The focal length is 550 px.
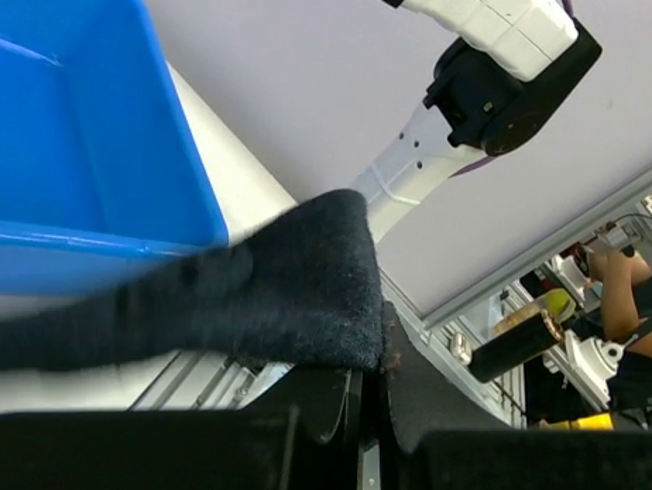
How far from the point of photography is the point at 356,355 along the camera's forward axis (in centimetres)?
10.3

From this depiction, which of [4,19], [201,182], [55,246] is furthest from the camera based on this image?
[4,19]

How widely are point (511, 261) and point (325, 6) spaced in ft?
1.63

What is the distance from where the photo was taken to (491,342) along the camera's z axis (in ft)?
3.28

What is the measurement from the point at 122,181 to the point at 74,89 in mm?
163

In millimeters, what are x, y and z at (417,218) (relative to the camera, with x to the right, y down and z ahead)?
(151, -44, 904)

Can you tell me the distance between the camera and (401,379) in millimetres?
91

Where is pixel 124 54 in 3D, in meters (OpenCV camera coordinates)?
(-0.228, -0.216, 0.639)

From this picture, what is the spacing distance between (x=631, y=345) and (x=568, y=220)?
0.73 meters

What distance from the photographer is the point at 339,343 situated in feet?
0.36

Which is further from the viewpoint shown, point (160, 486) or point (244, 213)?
point (244, 213)

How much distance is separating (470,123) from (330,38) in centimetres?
44.3

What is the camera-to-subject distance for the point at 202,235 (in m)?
0.52

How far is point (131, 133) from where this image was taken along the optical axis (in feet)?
1.98

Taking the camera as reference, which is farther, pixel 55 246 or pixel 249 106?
pixel 249 106

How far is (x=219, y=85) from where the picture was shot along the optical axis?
0.92m

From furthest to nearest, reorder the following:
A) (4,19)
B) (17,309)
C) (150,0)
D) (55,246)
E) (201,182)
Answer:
(150,0) → (4,19) → (201,182) → (17,309) → (55,246)

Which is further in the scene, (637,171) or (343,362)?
(637,171)

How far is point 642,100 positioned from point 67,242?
0.75 metres

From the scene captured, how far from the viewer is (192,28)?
0.89m

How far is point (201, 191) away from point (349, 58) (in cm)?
40.9

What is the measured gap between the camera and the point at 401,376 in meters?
0.09

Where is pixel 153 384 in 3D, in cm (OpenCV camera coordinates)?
(-16.1, 13.0, 52.6)
